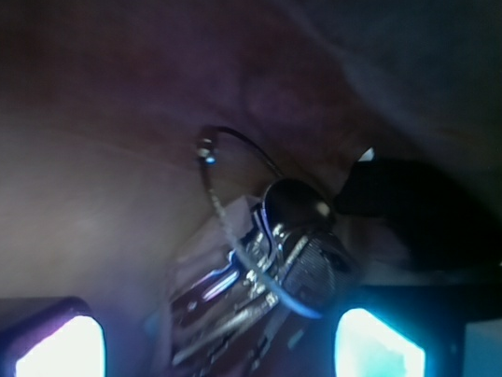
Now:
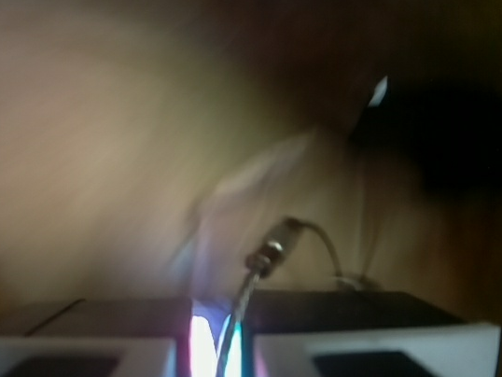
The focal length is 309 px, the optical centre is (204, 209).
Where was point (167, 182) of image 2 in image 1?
[135, 234]
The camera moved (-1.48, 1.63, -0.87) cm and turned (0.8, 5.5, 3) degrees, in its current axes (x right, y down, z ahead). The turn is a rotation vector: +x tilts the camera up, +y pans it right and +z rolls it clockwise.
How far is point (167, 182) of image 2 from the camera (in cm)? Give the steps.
Same point in image 1: (135, 234)
Lens distortion: small
Corrected for the turn = (135, 234) rotated by (-0.8, -5.5, -3) degrees = (105, 244)
Parallax in x = 105 - 167 = -62 px
Pixels from centre = 105 - 204 = -99 px
Depth = (focal length * move right - pixels from centre * move ahead) / parallax = (309 * (-1.48) - (-99) * (-0.87)) / (-62) = (-457.32 - 86.13) / (-62) = -543.45 / (-62) = 8.8 cm
